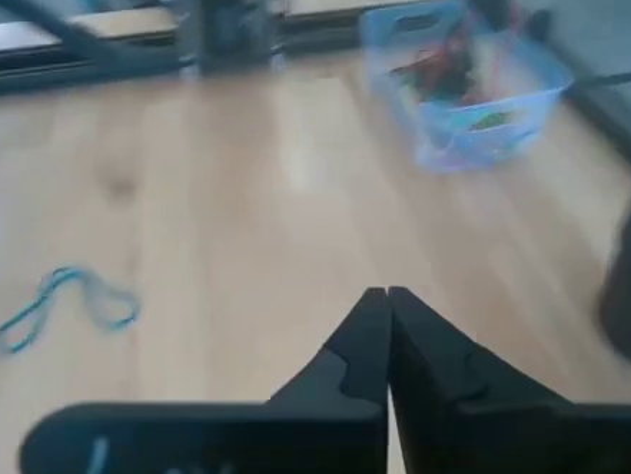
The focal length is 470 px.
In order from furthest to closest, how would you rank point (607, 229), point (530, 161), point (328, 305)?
point (530, 161)
point (607, 229)
point (328, 305)

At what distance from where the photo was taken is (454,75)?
1.620 ft

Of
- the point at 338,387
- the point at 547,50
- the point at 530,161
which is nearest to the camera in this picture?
the point at 338,387

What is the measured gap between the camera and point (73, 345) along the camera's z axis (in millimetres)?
345

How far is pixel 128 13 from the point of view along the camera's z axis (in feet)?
2.209

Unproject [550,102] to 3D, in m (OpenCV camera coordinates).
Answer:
(0.213, -0.122, 0.411)

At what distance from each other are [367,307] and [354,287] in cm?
27.7

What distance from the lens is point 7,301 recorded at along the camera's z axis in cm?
37.2

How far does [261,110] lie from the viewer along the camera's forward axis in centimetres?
52.9

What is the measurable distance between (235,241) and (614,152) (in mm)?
394

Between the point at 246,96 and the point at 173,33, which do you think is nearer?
the point at 246,96

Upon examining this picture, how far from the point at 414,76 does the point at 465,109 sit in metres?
0.149

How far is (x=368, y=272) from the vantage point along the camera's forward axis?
38.0 centimetres

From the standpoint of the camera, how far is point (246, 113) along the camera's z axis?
0.525 m

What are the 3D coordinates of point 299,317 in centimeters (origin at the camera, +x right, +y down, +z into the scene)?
(-1.2, 6.1, 35.6)

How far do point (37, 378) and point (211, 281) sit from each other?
0.444ft

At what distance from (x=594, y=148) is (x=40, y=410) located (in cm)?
54.2

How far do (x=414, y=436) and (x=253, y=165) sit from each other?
1.351 ft

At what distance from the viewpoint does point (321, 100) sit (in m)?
0.539

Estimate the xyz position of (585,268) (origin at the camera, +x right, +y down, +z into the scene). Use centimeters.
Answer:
(22.6, 2.6, 37.6)

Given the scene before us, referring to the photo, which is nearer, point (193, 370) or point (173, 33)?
point (193, 370)

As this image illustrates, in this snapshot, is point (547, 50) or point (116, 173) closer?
point (116, 173)

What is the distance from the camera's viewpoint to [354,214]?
16.66 inches
